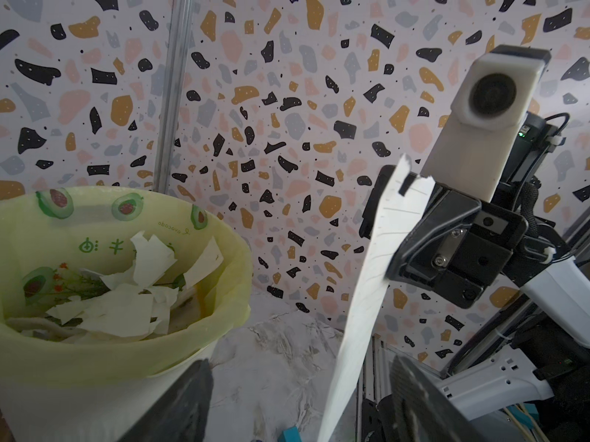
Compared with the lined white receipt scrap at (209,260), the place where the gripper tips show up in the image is lower.
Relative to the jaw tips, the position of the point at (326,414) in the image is lower.
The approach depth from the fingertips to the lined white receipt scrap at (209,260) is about 249 millimeters.
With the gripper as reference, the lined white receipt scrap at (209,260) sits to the left.
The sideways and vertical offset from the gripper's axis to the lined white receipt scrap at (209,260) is 138 millimeters to the left and 117 millimeters down.
